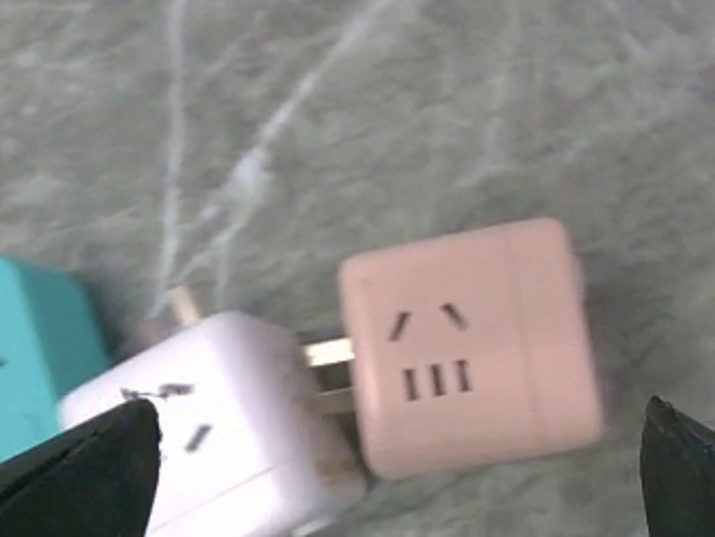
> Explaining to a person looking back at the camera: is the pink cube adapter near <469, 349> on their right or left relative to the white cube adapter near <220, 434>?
left
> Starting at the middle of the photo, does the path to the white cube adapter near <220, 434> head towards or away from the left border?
towards
